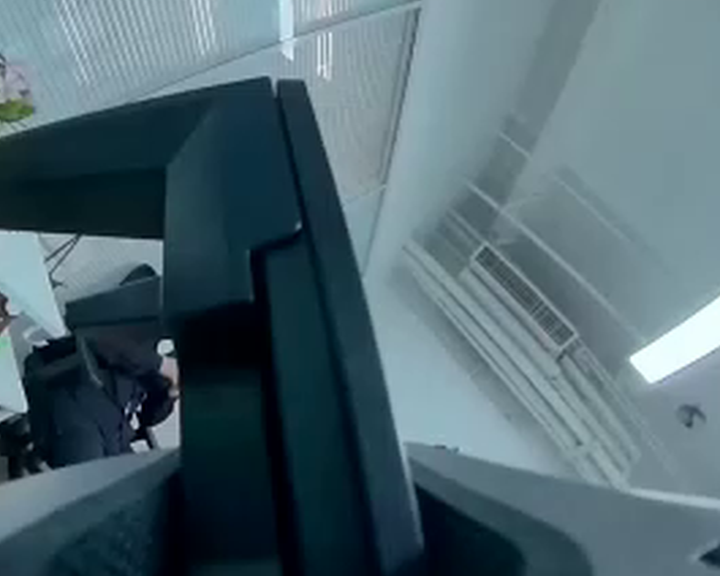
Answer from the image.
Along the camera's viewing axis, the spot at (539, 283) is 10 ft out.
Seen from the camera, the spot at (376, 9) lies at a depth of 4 ft.
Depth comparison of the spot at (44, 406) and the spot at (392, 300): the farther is the spot at (392, 300).
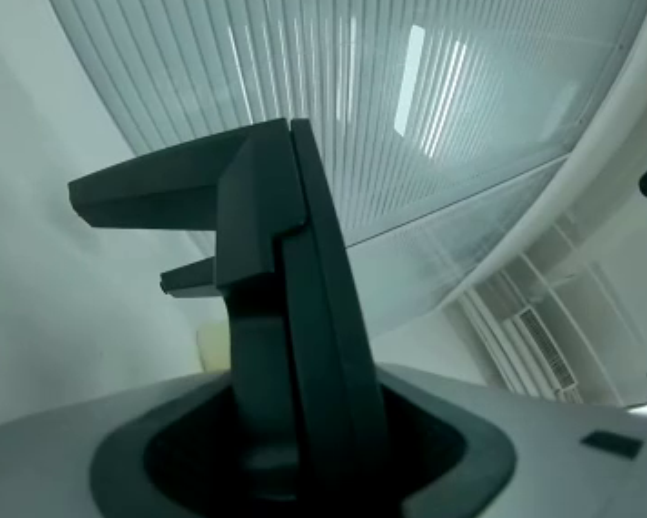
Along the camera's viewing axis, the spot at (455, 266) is 6 ft out.
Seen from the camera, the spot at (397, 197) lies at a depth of 2 ft.
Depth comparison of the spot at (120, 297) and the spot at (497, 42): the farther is the spot at (497, 42).
